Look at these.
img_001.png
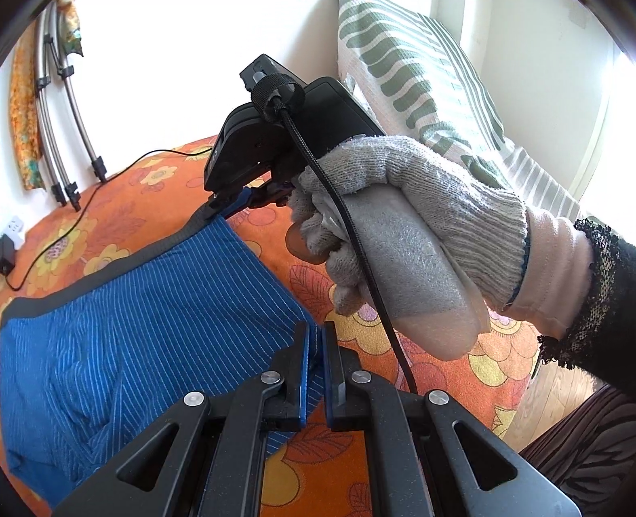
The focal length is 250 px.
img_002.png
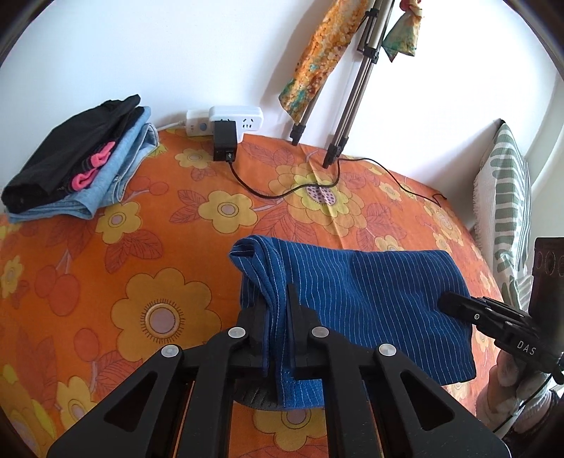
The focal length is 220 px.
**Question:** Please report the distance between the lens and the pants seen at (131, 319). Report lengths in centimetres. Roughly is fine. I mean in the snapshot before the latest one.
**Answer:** ~16 centimeters

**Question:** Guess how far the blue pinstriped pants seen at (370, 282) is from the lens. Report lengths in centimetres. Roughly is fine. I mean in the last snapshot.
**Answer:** ~16 centimeters

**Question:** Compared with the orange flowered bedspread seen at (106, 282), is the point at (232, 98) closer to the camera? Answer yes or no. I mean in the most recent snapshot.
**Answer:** no

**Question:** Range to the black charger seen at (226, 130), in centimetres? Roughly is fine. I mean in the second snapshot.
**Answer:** ~32 centimeters

